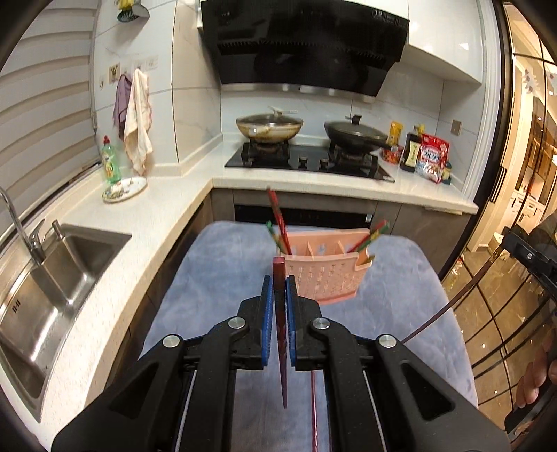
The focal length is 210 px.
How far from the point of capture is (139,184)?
69.7 centimetres

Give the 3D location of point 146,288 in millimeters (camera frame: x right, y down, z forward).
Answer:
(-291, 139, 390)

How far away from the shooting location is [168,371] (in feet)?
0.152

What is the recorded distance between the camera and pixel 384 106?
1057 millimetres

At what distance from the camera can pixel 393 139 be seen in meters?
1.132

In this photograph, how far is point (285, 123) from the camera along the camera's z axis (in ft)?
2.852

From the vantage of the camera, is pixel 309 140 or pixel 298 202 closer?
pixel 298 202

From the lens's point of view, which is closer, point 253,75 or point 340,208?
point 340,208

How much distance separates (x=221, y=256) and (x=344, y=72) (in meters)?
1.060

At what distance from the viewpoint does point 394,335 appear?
1.170 feet

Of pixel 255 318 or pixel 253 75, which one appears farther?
pixel 253 75

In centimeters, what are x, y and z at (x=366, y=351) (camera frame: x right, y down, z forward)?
(3.1, 4.5, 6.2)

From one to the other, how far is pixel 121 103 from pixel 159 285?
70.0 centimetres

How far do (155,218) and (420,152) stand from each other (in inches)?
50.05

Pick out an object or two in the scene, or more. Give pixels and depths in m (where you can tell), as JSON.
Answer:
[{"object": "steel sink", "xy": [52, 278]}, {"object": "green soap bottle", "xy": [111, 161], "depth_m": 0.698}, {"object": "stove", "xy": [306, 161], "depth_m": 0.887}, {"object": "pink utensil holder", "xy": [325, 278], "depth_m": 0.375}, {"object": "plate", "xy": [124, 189], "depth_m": 0.669}, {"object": "dark red chopstick", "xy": [282, 347]}]

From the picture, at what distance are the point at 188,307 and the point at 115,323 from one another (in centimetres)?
16.3

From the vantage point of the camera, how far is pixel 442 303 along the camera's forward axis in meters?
0.408

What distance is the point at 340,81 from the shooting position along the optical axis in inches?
36.62
